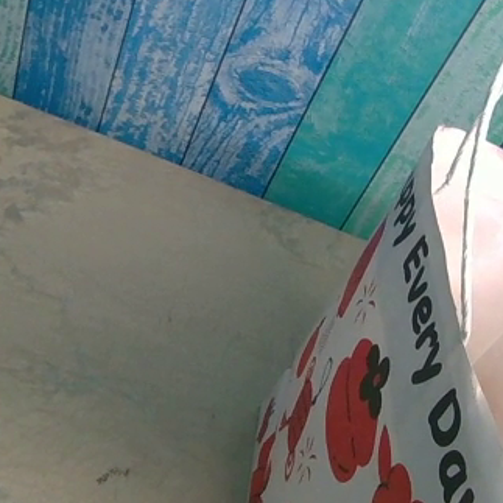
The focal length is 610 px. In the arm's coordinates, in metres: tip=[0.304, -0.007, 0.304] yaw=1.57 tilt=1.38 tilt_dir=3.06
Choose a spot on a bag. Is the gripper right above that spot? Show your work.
Bag: at (385, 491)
Spot straight below the gripper: below the picture
Offset right in the picture: about 0.085 m
Offset up in the picture: about 0.048 m
Picture right, in the arm's axes = (cos(yaw), sin(yaw)) = (cos(1.57), sin(1.57)) = (0.001, 1.000)
Picture up, in the arm's axes = (-sin(yaw), cos(yaw)) = (-1.000, 0.001)
Move = offset right * picture right + offset up * picture up = 0.085 * (0.001, 1.000) + 0.048 * (-1.000, 0.001) = (-0.048, 0.085) m
Goal = tip + move = (0.304, -0.007) + (-0.048, 0.085) = (0.256, 0.078) m
Distance to move = sqrt((-0.048)^2 + 0.085^2) = 0.098 m
Lined up (within 0.02 m)? 0.098 >= 0.02, so no
